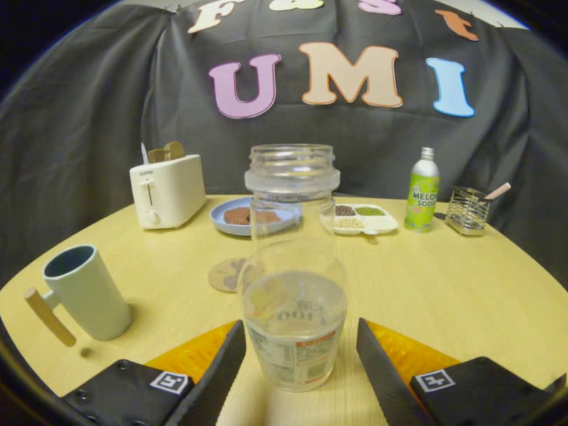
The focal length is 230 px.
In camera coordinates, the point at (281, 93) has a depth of 27.6 in.
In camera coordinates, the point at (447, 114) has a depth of 22.0 in.
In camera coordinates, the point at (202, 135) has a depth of 32.4 in.
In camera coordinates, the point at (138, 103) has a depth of 30.8 in.
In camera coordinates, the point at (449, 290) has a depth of 9.8 in.
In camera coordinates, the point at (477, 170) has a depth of 22.5 in.
